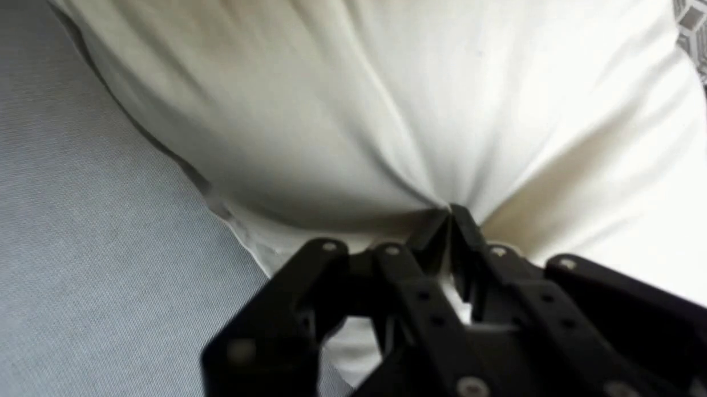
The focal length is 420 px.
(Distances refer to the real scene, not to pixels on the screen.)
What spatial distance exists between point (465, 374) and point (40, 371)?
1.117 feet

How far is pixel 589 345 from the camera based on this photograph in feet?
0.261

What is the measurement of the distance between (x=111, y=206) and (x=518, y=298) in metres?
0.318

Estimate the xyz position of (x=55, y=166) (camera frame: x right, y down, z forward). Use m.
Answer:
(-0.229, -0.025, 0.325)

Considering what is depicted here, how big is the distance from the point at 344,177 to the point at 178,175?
228 mm

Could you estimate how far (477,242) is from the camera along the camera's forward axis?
0.137 metres

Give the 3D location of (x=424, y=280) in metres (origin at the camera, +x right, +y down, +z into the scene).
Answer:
(0.018, 0.021, 0.105)

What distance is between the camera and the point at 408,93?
0.486 feet

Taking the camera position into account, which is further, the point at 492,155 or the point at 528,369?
the point at 492,155

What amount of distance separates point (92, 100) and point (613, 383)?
384 millimetres

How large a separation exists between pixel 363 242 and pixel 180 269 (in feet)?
0.689

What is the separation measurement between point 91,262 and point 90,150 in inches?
3.44

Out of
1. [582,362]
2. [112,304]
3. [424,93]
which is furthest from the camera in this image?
[112,304]

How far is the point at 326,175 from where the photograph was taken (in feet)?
0.490

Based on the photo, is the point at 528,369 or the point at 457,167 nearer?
the point at 528,369

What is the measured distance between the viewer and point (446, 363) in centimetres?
7.4

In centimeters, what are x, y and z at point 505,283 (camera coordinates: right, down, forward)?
(3.9, 2.2, 10.7)

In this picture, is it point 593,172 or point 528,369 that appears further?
point 593,172

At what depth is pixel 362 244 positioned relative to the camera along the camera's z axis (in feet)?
0.537

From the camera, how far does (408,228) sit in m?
0.162

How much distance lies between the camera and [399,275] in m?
0.113

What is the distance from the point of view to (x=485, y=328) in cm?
9.3

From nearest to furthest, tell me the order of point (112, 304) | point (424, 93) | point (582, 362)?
point (582, 362)
point (424, 93)
point (112, 304)
